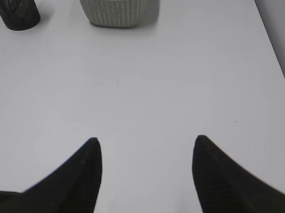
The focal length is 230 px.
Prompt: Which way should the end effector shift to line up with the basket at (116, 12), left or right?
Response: left

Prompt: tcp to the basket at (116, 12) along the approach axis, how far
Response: around 0.427m

